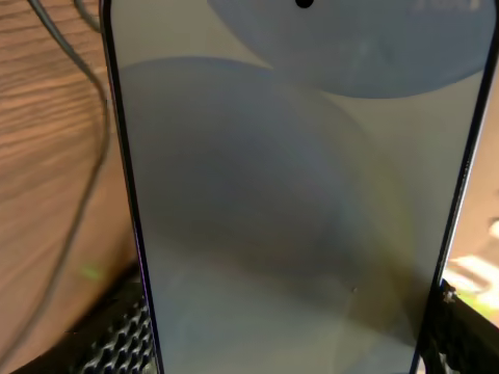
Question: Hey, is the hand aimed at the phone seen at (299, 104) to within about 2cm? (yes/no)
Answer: no

